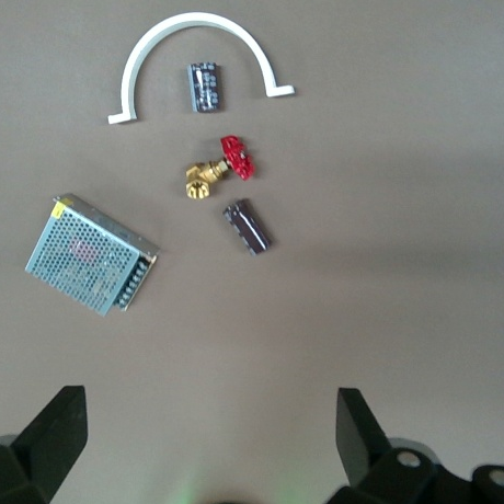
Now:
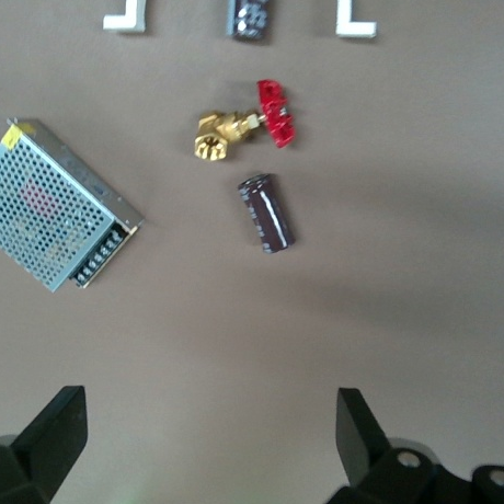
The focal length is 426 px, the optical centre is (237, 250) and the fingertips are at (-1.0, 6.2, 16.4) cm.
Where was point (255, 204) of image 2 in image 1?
[237, 222]
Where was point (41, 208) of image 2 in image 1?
[86, 256]
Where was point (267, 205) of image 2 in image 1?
[246, 221]
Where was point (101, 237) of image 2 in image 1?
[132, 268]
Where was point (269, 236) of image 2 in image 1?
[252, 243]
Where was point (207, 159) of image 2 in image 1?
[197, 198]
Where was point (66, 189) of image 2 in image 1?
[101, 238]
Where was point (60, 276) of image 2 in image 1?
[107, 303]
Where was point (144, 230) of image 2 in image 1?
[161, 258]
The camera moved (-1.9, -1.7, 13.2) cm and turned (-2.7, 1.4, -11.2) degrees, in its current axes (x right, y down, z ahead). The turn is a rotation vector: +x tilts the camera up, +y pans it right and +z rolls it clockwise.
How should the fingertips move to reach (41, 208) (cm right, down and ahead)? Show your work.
Same point in image 1: (86, 256)
Lens distortion: small
Without the rotation = (86, 256) rotated by (2.7, -1.4, 11.2) degrees = (78, 205)
Disparity in x = 78 - 41 = 37 px
Pixels from centre = 78 - 237 = -159 px
Depth = (focal length * move right - pixels from centre * move ahead) / disparity = (426 * (-1.9) - (-159) * 13.2) / 37 = (-809.4 - (-2098.8)) / 37 = 1289.4 / 37 = 34.8 cm
Right of the camera = (x - centre x) * depth / focal length = (41 - 237) * 34.8 / 426 = -16.0 cm
Down from the camera = (y - centre y) * depth / focal length = (208 - 250) * 34.8 / 426 = -3.4 cm
Offset = (right, down, depth) - fingertips = (-16.0, -3.4, 34.8) - (-1.0, 6.2, 16.4) = (-15.0, -9.6, 18.4) cm
Would closing now pinch that exact spot? no
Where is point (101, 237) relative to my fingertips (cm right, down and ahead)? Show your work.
Same point in image 1: (132, 268)
Lens distortion: small
Without the rotation = (132, 268) rotated by (2.7, -1.4, 11.2) degrees = (121, 226)
Disparity in x = 121 - 101 = 20 px
Pixels from centre = 121 - 237 = -116 px
Depth = (focal length * move right - pixels from centre * move ahead) / disparity = (426 * (-1.9) - (-116) * 13.2) / 20 = (-809.4 - (-1531.2)) / 20 = 721.8 / 20 = 36.1 cm
Right of the camera = (x - centre x) * depth / focal length = (101 - 237) * 36.1 / 426 = -11.5 cm
Down from the camera = (y - centre y) * depth / focal length = (237 - 250) * 36.1 / 426 = -1.1 cm
Offset = (right, down, depth) - fingertips = (-11.5, -1.1, 36.1) - (-1.0, 6.2, 16.4) = (-10.5, -7.3, 19.7) cm
Would closing now pinch that exact spot? no
